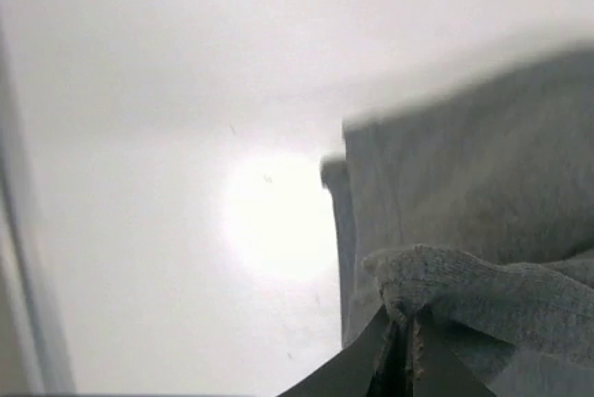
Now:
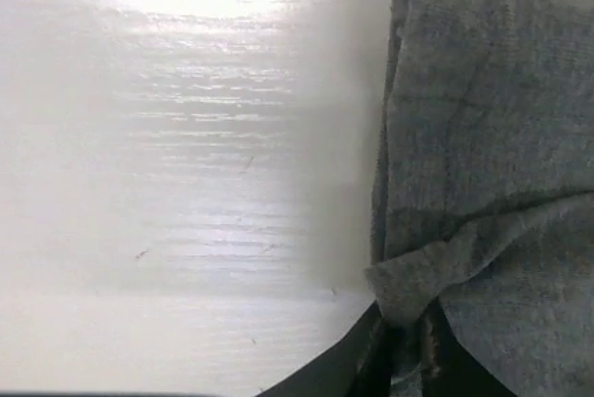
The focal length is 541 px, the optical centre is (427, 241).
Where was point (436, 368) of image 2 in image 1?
on the gripper
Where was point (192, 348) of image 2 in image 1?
[253, 320]
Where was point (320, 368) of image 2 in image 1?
on the gripper
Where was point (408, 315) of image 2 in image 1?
on the gripper
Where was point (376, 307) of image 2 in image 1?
on the gripper
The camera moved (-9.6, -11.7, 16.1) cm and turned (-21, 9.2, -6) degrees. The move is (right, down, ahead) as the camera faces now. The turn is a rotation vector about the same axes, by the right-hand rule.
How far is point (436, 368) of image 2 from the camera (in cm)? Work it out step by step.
Match in image 1: it moves with the camera, so can't triangulate
Estimated depth ≈ 9.2 cm
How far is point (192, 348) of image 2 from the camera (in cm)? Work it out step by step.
Match in image 1: (253, 320)
Lens distortion: small
Corrected for the turn = (253, 320) rotated by (21, -9.2, 6) degrees = (148, 92)
Disparity in y = 92 − 348 = -256 px
Pixels from centre = 92 − 241 = -149 px
Depth = (focal length × move down − pixels from centre × move ahead) ÷ disparity = (541 × (-11.7) − (-149) × 16.1) ÷ (-256) = (-6329.7 − (-2398.9)) ÷ (-256) = -3930.8 ÷ (-256) = 15.4 cm
